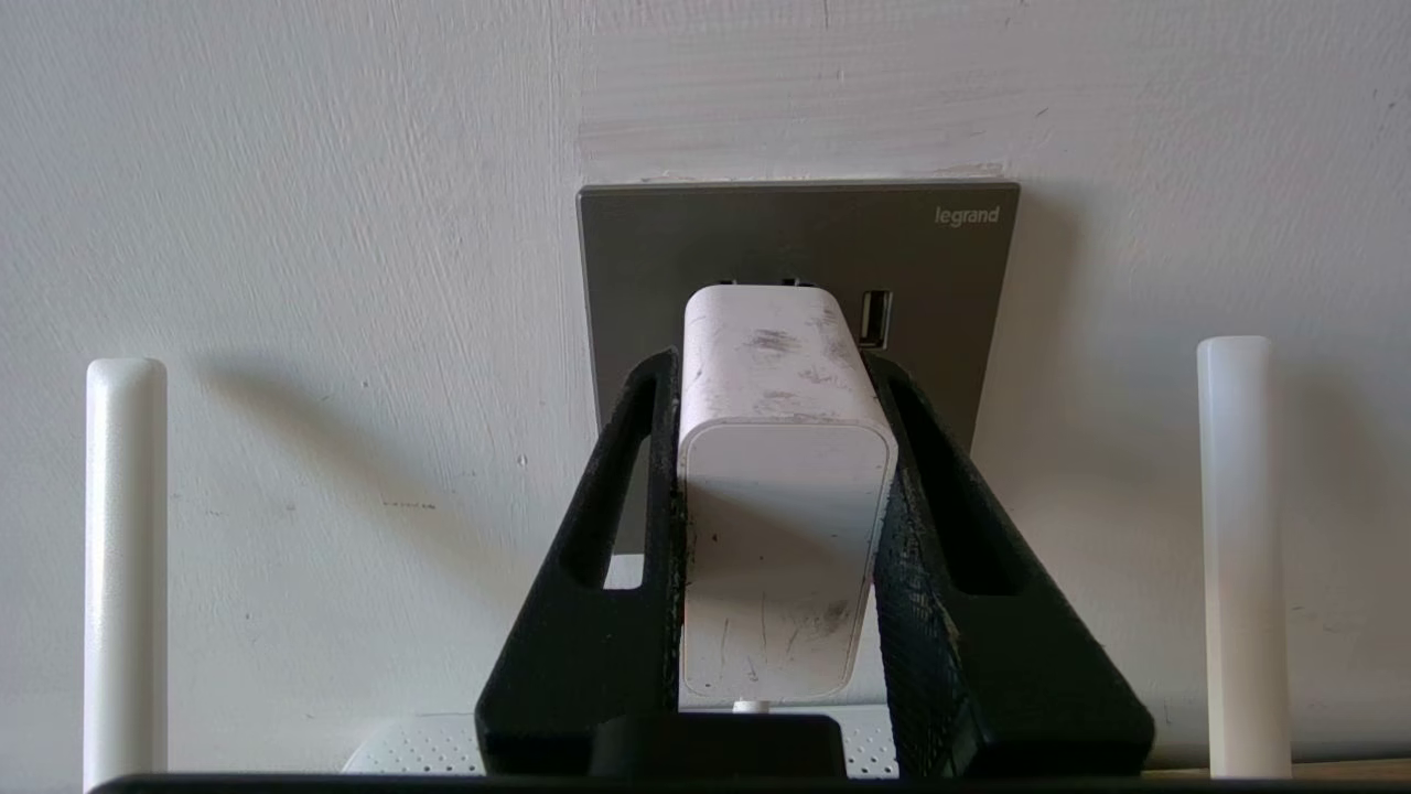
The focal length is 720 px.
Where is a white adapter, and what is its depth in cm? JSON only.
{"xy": [786, 455], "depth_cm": 9.6}
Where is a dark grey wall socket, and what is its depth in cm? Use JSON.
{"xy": [898, 244], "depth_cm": 15.3}
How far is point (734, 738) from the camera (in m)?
0.061
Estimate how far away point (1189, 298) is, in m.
0.171
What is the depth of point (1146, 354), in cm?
17.7
